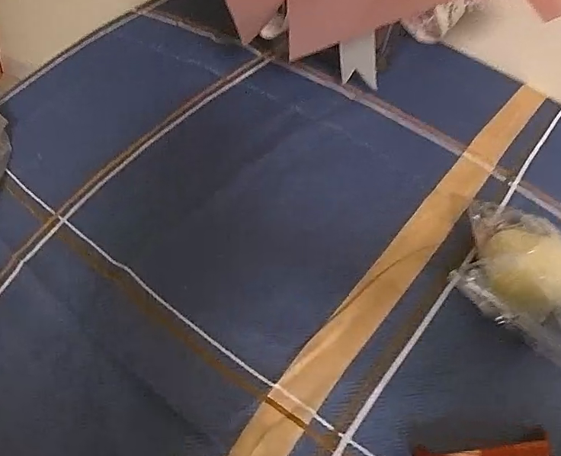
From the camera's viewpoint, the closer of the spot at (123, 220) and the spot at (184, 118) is the spot at (123, 220).
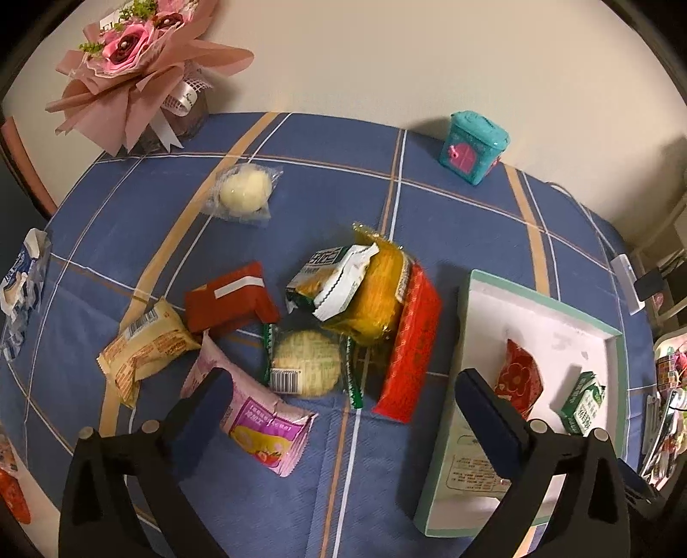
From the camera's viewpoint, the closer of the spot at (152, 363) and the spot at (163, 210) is the spot at (152, 363).
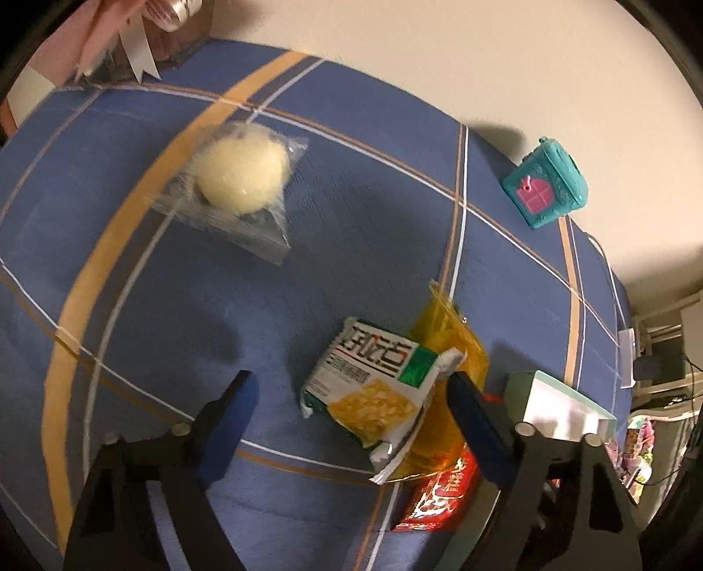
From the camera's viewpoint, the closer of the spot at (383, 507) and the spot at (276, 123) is the spot at (383, 507).
